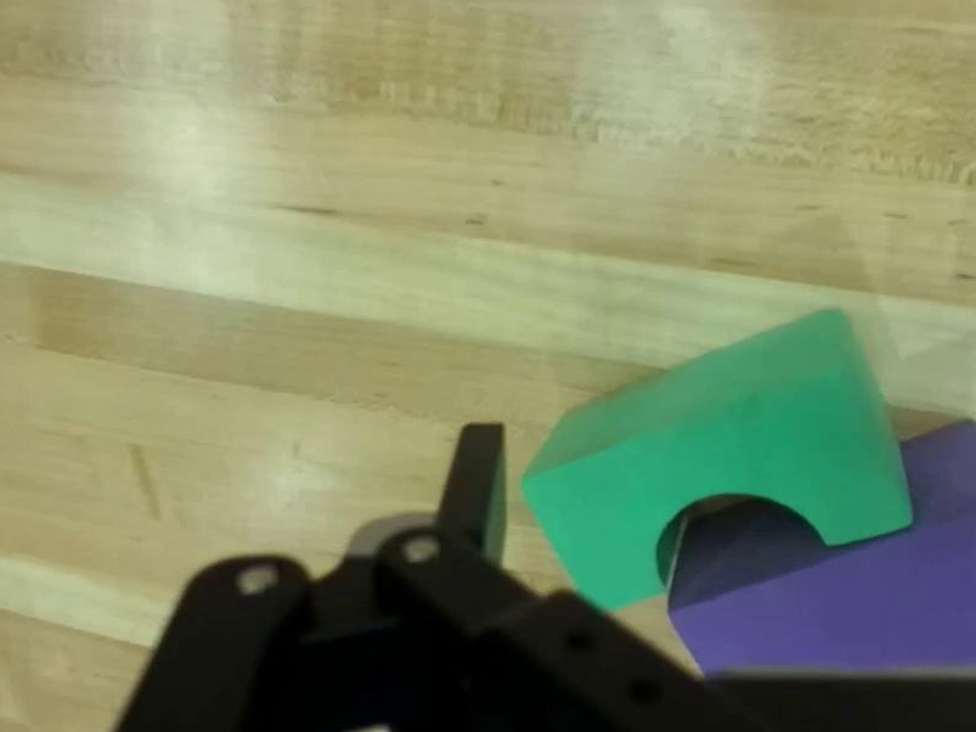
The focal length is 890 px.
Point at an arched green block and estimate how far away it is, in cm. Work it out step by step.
Location: (757, 422)
Edges: (548, 538), (885, 410)
Size in the image = √((885 − 548)² + (538 − 410)²) = 360 px
Real size ≈ 7.6 cm
Depth = focal length × real size ÷ size in the image = 890 × 7.6 ÷ 360 = 18.8 cm
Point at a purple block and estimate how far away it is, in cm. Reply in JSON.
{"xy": [908, 598], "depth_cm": 18.0}
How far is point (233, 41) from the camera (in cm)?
21.4
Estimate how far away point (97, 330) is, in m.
0.256
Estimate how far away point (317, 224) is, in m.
0.226
